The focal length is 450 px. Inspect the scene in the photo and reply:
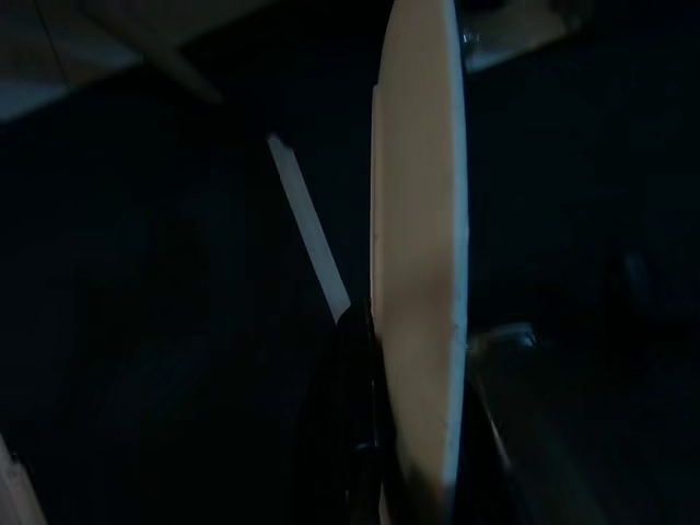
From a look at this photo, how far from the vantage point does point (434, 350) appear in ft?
0.20

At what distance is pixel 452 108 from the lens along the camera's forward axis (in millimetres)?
61

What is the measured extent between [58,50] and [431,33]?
773 millimetres

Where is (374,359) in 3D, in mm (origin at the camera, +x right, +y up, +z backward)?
(4, -18, -78)

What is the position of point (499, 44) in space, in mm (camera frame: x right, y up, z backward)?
(198, 288, -591)

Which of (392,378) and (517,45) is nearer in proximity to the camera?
(392,378)

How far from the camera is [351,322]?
3.46 inches

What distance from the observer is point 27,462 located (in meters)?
0.64

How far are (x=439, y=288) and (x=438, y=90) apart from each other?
2.9cm

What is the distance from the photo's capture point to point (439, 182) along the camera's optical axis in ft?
0.21

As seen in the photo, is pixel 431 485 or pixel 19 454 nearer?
pixel 431 485

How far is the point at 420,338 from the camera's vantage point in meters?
0.07

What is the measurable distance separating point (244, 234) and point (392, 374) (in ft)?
1.87

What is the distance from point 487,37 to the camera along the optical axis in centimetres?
59.0

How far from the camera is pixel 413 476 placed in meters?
0.07

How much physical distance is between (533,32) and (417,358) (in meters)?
0.65

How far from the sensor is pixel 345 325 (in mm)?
88

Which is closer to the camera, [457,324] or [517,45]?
[457,324]

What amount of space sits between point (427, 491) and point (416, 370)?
0.02m

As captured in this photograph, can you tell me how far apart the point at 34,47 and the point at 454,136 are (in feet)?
2.67

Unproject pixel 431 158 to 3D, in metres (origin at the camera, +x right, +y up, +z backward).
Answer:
(0.012, 0.015, -0.066)
